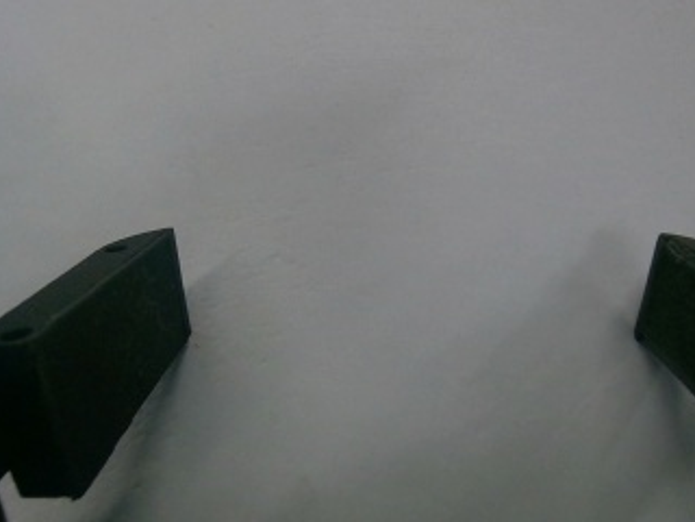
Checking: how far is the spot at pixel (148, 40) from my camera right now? That's 5.3 in.
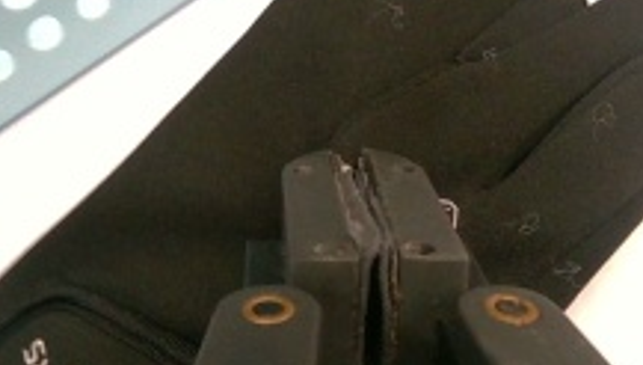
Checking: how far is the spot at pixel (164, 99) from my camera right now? That's 6.9 in.
